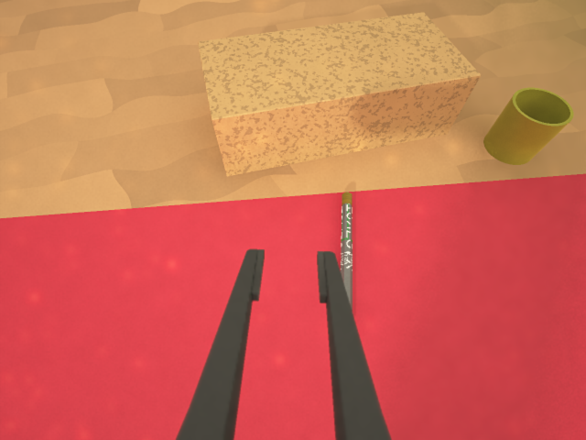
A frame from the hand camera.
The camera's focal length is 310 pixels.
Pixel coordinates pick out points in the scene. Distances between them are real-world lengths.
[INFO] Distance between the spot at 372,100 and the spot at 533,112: 6.7 in
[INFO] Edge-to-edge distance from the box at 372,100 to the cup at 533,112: 1.4 in
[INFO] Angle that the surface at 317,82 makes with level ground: 0 deg
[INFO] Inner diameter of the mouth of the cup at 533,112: 1.7 in
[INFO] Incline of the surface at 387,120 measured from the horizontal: 90 deg
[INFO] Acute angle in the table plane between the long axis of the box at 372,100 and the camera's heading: 74 deg
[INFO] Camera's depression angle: 59 deg
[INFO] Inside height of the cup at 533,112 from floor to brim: 1.8 in
